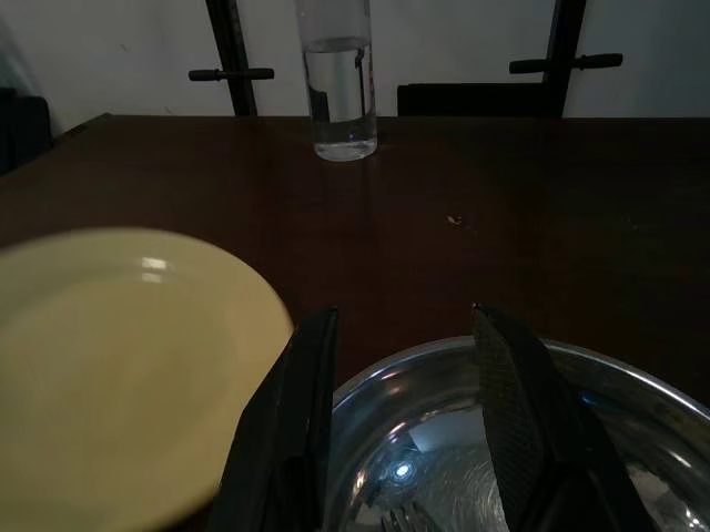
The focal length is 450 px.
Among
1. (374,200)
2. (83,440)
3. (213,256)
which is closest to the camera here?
(83,440)

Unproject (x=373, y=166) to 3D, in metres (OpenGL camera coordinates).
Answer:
(0.019, 0.102, -0.482)

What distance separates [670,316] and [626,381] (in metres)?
0.141

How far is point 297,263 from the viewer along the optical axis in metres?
0.347

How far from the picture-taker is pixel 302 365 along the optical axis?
80mm

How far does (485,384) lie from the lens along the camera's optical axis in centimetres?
9.6

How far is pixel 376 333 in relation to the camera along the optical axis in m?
0.282

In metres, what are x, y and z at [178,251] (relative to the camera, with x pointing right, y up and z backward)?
(-0.122, 0.008, -0.309)

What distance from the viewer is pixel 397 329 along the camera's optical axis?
28.3 centimetres

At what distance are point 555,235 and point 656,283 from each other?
77 millimetres

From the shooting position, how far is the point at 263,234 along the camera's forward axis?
0.386m

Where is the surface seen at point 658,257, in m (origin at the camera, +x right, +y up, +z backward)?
(0.216, 0.003, -0.322)

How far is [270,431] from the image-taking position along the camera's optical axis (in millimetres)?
68

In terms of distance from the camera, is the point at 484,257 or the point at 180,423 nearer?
the point at 180,423

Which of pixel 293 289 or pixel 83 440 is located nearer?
pixel 83 440

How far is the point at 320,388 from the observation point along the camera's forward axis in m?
0.076

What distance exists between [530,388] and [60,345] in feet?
0.928

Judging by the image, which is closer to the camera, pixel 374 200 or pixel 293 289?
pixel 293 289

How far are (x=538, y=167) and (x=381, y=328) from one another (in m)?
0.269

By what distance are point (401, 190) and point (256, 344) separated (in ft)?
0.768

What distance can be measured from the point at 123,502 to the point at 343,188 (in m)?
0.320

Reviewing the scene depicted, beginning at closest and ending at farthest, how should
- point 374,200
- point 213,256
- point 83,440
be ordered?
point 83,440 < point 213,256 < point 374,200

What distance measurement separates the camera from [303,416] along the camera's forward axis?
2.78 inches
